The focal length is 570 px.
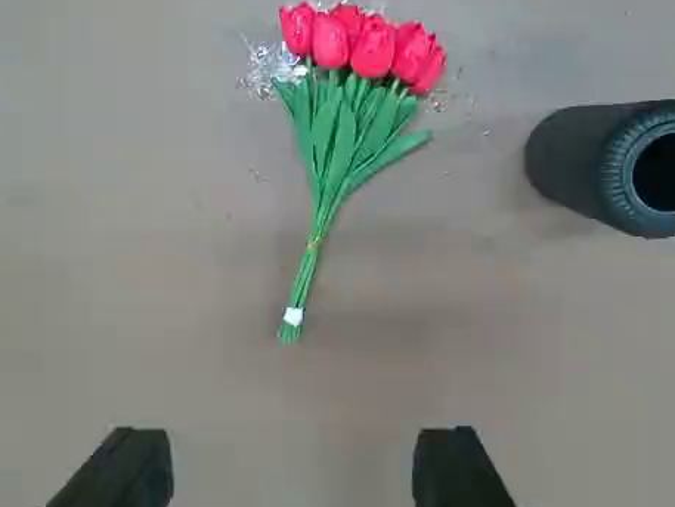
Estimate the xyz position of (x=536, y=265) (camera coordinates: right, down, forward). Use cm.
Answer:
(21.0, 1.3, 60.2)

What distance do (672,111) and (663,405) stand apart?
1.305 ft

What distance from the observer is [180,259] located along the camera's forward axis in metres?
0.615

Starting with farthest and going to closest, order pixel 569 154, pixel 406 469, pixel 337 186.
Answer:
pixel 406 469
pixel 337 186
pixel 569 154

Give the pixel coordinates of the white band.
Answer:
(294, 317)

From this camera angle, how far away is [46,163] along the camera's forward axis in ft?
1.961

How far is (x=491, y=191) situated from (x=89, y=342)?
0.470 m

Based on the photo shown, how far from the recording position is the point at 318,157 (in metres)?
0.567

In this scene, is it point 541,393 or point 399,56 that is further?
point 541,393

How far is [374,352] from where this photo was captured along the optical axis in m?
0.631

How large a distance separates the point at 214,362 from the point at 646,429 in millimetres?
493

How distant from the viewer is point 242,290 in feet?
2.035

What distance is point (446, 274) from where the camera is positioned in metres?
0.608

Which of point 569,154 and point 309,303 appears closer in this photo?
point 569,154

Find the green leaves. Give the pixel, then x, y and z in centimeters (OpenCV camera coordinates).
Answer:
(353, 136), at (1.6, -11.2, 55.3)

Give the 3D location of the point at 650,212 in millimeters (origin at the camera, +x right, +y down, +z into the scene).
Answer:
(216, -28, 393)

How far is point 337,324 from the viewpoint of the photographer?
625mm

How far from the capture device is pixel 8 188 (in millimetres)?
605

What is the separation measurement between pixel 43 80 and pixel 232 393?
1.273 feet
